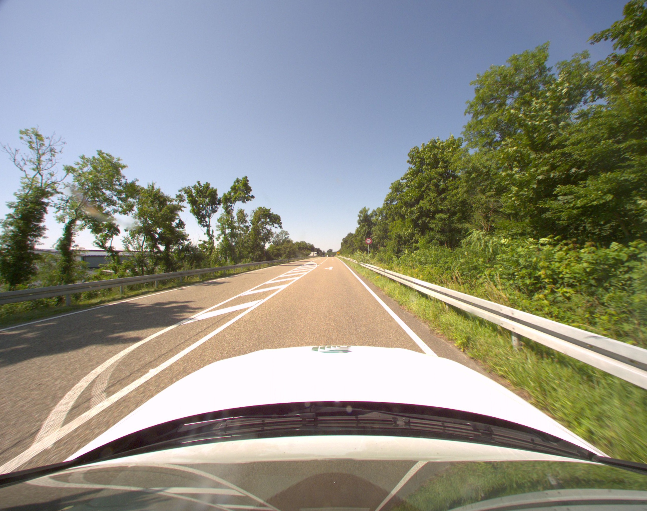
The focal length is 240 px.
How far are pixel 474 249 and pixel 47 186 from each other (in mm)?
19445

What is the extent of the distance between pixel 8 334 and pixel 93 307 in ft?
9.38

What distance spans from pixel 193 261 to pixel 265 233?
20.1 m

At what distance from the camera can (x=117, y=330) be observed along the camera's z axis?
204 inches

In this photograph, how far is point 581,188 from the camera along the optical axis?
6394 millimetres

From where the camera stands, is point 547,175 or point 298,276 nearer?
point 547,175

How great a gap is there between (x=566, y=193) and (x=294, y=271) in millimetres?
18673

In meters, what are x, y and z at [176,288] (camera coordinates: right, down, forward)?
(-7.65, 1.71, 12.26)

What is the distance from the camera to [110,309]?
735cm

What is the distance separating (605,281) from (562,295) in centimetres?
75

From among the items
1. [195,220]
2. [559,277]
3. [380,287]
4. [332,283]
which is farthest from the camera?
[195,220]

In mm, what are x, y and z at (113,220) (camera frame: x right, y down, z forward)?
(-13353, -2039, 15056)

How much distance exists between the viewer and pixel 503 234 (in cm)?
868

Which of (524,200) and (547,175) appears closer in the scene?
(547,175)

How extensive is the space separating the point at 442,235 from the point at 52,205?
23.1 m

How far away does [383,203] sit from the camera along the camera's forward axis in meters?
43.1

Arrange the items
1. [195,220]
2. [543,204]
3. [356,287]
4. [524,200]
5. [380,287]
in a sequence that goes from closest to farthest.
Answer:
[543,204]
[524,200]
[380,287]
[356,287]
[195,220]

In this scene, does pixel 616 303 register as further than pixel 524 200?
No

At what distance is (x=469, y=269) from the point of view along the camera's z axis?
8.58 m

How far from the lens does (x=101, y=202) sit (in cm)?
1268

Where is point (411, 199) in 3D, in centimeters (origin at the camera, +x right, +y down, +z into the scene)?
(790, -503, 2283)

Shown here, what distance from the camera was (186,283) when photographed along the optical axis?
1366 centimetres

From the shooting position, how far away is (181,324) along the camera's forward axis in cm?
552
